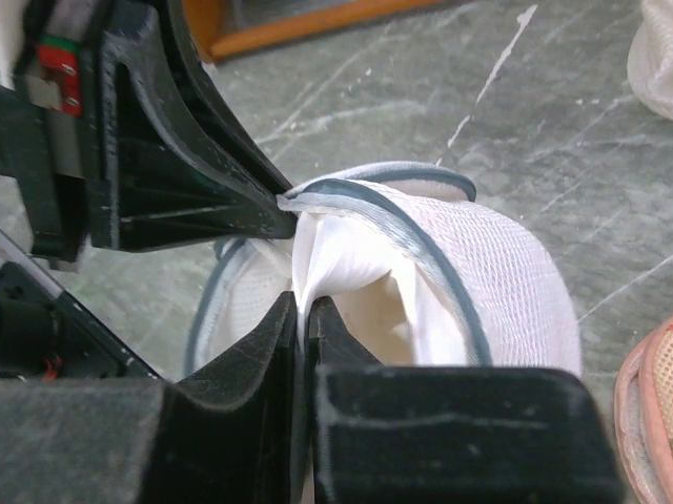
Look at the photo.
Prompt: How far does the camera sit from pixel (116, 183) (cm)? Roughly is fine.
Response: 15 cm or so.

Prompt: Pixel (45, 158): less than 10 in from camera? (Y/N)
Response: Y

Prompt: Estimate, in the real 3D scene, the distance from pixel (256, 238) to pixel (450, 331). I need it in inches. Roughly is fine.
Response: Straight line: 4 in.

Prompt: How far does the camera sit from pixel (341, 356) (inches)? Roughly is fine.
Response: The depth is 4 in.

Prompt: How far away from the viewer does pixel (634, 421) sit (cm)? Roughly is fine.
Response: Around 26 cm.

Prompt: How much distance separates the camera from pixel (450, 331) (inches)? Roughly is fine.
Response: Maybe 6 in.

